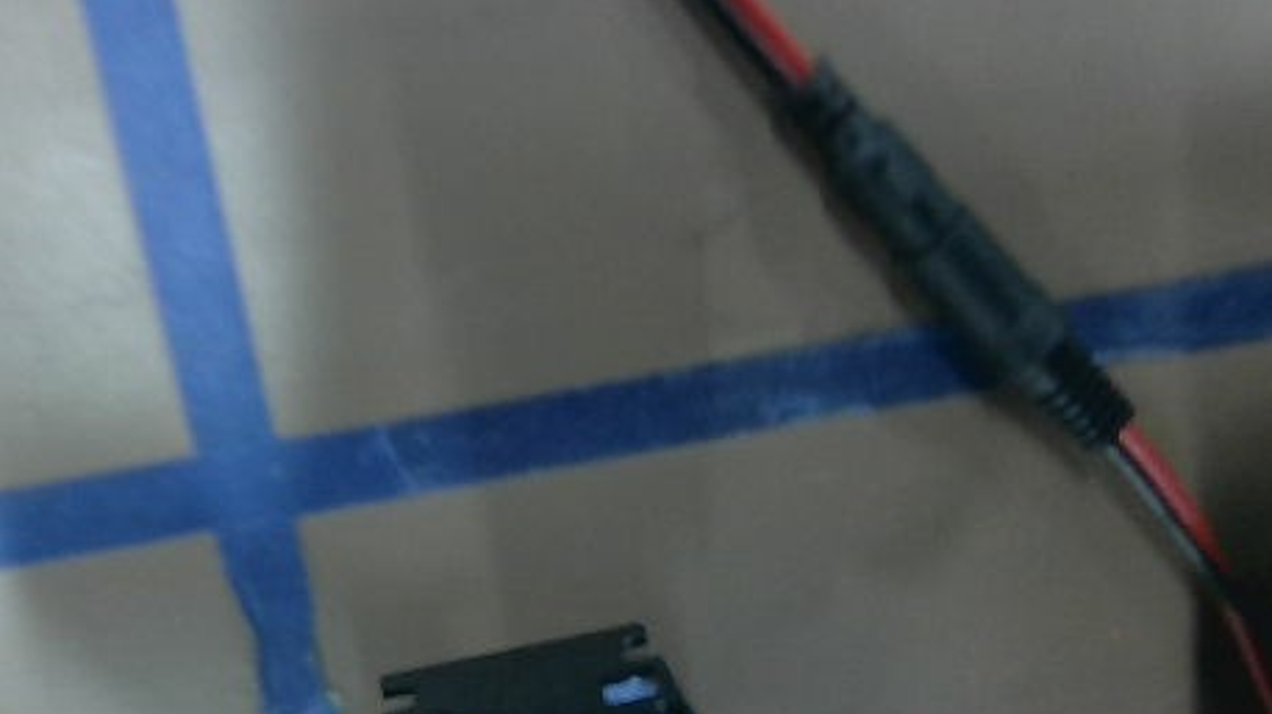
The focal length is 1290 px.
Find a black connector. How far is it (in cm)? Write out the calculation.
Position in the image: (1012, 326)
Edge pixels: (794, 92), (1112, 441)
Apparent span = √((1112 - 794)² + (441 - 92)²) = 472 px
True span ≈ 5.9 cm
Distance = focal length × true span / apparent span = 1290 × 5.9 / 472 = 16.1 cm
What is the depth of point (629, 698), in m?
0.14
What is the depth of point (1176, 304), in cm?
16.4
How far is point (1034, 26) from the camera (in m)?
0.15
